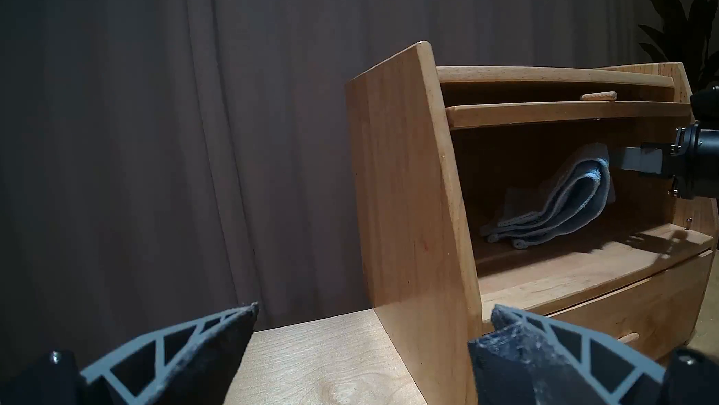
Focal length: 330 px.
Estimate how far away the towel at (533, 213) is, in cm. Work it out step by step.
Real size ~ 15.9 cm
Opposite edges: (488, 240), (609, 171)
Size in the image = sqrt((609 - 488)**2 + (240 - 171)**2) = 139 px
Distance from the camera = focal length * real size / size in the image = 330 * 15.9 / 139 = 37.7 cm
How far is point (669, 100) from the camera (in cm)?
38.7
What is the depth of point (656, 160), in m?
0.288
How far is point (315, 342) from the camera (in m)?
0.526
